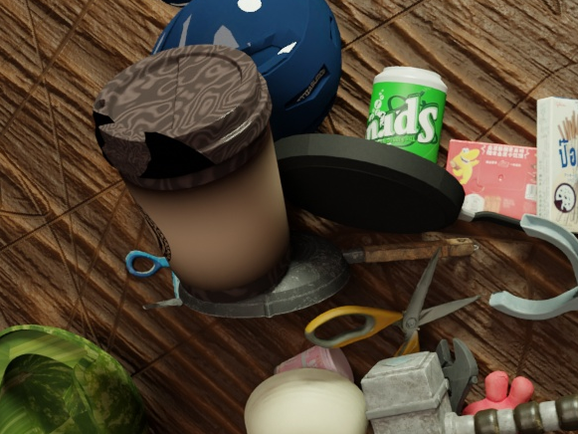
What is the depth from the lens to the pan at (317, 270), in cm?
106.7
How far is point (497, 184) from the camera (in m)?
1.064
